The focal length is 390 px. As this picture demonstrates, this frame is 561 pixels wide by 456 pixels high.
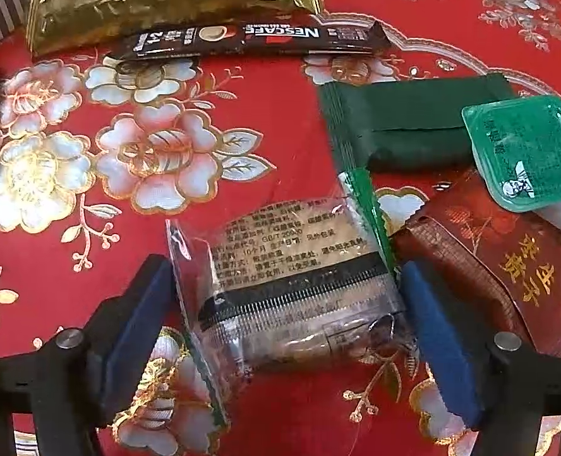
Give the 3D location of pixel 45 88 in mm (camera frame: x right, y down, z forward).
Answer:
(-129, -71, 174)

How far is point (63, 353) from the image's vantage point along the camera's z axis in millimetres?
71

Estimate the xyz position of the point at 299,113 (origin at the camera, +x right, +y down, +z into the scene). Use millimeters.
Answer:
(8, -50, 167)

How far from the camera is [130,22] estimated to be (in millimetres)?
182

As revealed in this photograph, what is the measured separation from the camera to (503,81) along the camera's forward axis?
0.161m

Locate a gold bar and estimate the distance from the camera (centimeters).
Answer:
(172,5), 17.9 centimeters

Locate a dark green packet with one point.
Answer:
(409, 128)

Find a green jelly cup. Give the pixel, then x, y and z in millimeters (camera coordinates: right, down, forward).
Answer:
(532, 152), at (92, -24, 119)

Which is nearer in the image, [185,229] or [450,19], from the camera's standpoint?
[185,229]

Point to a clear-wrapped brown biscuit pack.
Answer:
(292, 293)

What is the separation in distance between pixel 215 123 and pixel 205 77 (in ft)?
0.107

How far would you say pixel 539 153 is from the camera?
0.388 feet

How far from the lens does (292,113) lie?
0.167 meters

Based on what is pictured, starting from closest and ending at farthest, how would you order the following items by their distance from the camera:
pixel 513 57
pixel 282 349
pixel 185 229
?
pixel 282 349
pixel 185 229
pixel 513 57

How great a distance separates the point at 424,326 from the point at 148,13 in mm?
198

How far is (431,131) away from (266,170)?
69 mm

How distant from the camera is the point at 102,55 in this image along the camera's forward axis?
0.615ft

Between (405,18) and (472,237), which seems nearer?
(472,237)

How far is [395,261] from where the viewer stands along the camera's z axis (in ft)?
0.380

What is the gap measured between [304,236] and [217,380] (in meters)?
0.049

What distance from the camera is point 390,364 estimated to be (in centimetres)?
11.6
